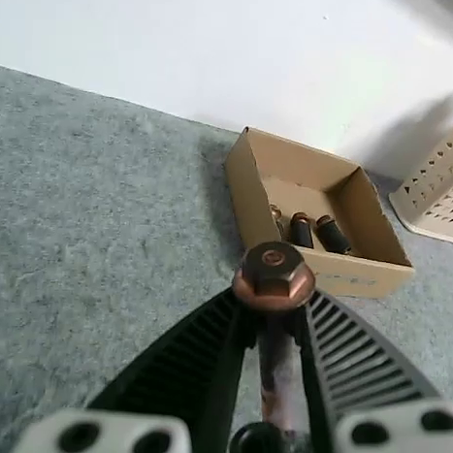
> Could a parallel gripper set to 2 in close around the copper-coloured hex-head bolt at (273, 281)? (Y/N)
Y.
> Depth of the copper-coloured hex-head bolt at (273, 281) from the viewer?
About 0.112 m.
